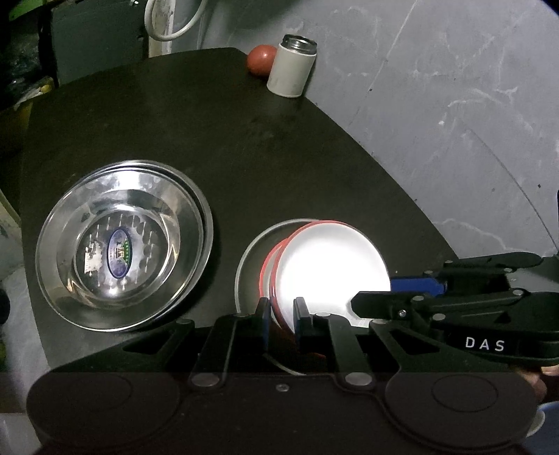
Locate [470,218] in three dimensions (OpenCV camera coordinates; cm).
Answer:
(25.8, -3.0, 29.2)

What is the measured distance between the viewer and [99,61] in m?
0.67

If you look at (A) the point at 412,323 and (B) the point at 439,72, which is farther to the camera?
(B) the point at 439,72

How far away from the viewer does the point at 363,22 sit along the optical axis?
269mm

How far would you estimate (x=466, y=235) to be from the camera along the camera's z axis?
1.002 ft

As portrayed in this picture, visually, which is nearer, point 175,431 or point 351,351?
point 175,431

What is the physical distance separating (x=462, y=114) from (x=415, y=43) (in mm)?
112

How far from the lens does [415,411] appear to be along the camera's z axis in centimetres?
4.3

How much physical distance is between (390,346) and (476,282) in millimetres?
127

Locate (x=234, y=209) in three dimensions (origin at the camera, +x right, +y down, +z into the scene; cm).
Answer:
(-4.9, -3.2, 26.1)

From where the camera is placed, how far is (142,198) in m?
0.22

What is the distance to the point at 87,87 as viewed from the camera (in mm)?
309

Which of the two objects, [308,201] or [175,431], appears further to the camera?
[308,201]

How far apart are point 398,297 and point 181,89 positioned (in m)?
0.42

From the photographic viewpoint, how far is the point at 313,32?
1.114 feet

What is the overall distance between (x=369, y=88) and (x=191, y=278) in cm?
35.3

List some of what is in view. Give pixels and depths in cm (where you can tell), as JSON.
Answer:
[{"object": "grey wall", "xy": [454, 105], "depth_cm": 24.2}, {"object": "red ball", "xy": [260, 60], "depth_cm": 38.4}, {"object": "white flask", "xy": [292, 67], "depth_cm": 35.7}, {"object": "steel plate", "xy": [250, 259]}]

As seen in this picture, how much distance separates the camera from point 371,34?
273 millimetres
